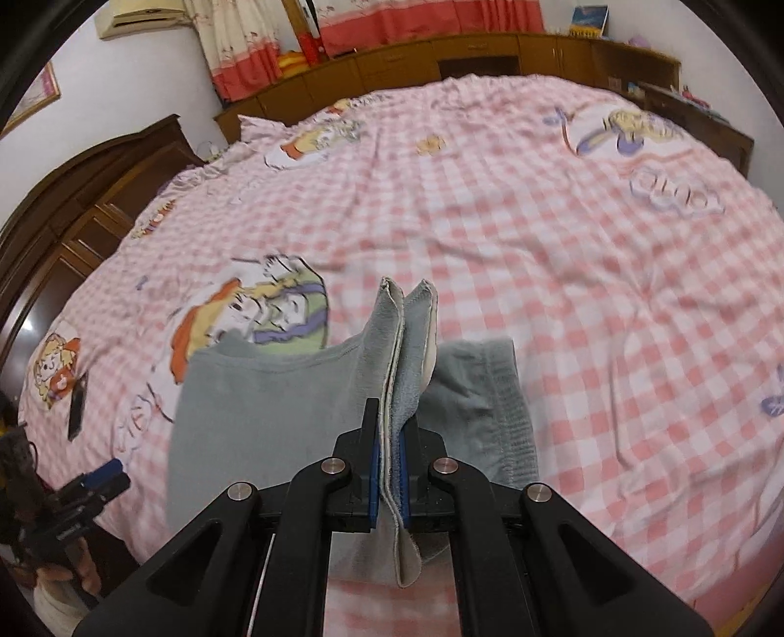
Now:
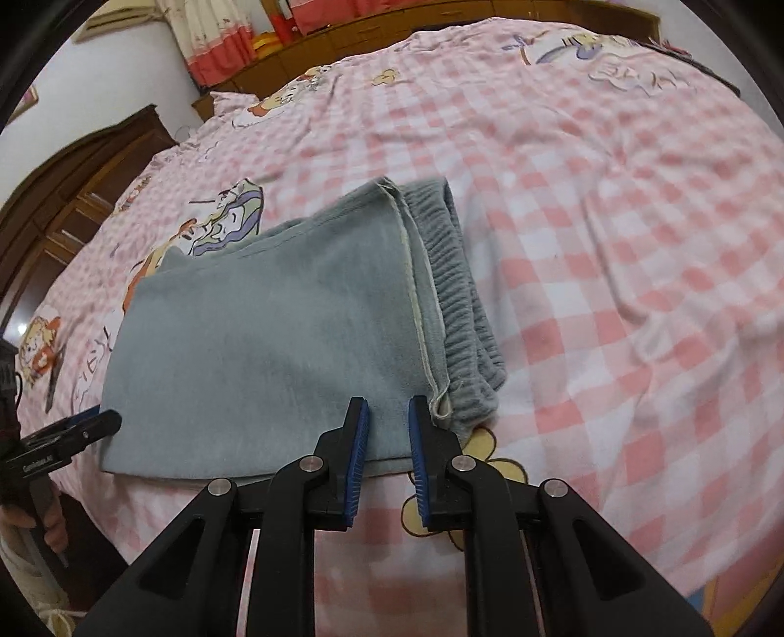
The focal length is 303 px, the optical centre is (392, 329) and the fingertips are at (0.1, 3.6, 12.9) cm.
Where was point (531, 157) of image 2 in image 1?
[576, 303]
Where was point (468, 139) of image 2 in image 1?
[525, 273]
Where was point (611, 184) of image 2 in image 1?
[635, 337]
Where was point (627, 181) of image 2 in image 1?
[648, 332]
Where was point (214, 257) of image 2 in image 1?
[285, 358]
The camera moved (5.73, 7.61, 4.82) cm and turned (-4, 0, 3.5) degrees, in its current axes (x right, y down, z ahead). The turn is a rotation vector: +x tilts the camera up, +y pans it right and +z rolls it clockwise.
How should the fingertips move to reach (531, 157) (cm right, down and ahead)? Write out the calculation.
In image 1: (576, 303)
Lens distortion: too large to triangulate
Depth ~ 17.2 cm
Right of the camera ~ 9.8 cm
Down from the camera ~ -12.2 cm
From the fingertips = (right, down, depth) - fingertips = (9.8, -12.2, 17.2) - (0.1, 3.6, 12.9) = (9.7, -15.8, 4.3) cm
Would closing now pinch that exact spot? no
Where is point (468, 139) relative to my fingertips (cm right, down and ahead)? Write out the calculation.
In image 1: (525, 273)
Lens distortion: too large to triangulate
Depth ~ 21.1 cm
Right of the camera ~ 6.4 cm
Down from the camera ~ -15.9 cm
From the fingertips = (right, down, depth) - fingertips = (6.4, -15.9, 21.1) - (0.1, 3.6, 12.9) = (6.3, -19.5, 8.2) cm
Would closing now pinch that exact spot? no
